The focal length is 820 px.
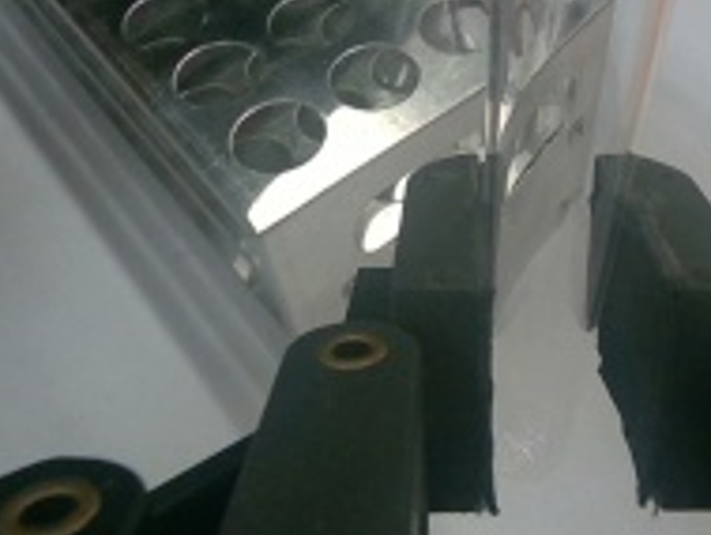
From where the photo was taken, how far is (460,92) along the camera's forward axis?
16.2cm

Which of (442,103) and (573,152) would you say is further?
(442,103)

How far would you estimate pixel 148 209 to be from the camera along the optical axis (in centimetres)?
25.3

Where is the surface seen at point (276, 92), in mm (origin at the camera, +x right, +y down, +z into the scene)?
(-15, -36, 169)

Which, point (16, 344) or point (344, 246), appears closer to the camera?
point (344, 246)

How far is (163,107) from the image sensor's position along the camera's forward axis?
17.1 cm

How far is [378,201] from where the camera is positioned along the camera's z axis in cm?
16.8

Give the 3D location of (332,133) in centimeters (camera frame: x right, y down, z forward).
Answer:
(-0.4, -2.6, 16.0)

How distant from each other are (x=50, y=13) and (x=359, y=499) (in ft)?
0.634

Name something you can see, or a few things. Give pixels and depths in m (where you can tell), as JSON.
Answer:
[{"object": "clear glass tube", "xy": [584, 65]}, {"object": "rack", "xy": [159, 9], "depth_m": 0.189}]

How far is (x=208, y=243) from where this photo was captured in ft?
0.794

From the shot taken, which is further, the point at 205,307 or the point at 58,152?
the point at 58,152

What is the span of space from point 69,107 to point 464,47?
0.159 m

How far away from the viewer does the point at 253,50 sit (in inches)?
6.95

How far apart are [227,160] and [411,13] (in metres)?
0.053

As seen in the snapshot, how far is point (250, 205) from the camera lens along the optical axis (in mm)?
154

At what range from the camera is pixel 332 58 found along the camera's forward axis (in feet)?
0.562
